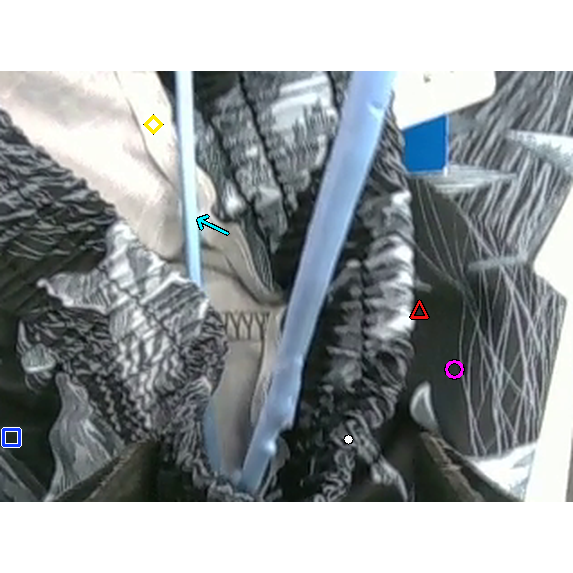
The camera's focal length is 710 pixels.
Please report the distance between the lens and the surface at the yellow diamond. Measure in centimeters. 14.7 centimetres.
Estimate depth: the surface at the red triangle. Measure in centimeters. 16.0 centimetres.
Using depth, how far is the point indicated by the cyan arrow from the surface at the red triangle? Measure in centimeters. 5.3 centimetres.
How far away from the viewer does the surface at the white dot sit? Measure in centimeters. 13.6 centimetres.
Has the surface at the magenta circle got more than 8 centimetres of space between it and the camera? Yep.
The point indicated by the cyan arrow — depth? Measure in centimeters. 15.2 centimetres.
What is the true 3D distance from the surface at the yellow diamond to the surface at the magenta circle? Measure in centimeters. 8.4 centimetres.
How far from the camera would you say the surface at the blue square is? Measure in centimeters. 16.0 centimetres.
